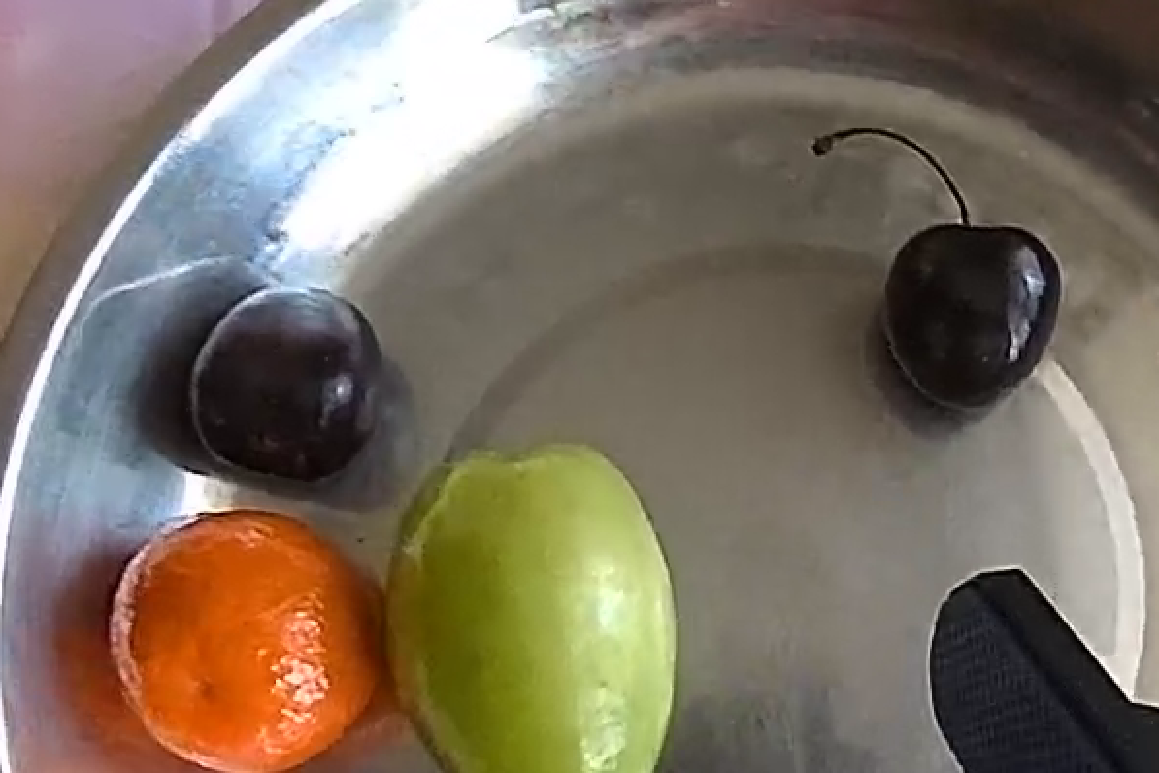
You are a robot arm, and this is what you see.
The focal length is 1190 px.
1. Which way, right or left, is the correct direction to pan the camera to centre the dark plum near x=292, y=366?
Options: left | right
left
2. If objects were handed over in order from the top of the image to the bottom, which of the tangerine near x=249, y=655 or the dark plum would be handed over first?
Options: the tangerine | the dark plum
the dark plum
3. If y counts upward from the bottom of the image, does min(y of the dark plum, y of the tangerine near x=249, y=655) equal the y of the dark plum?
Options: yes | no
no
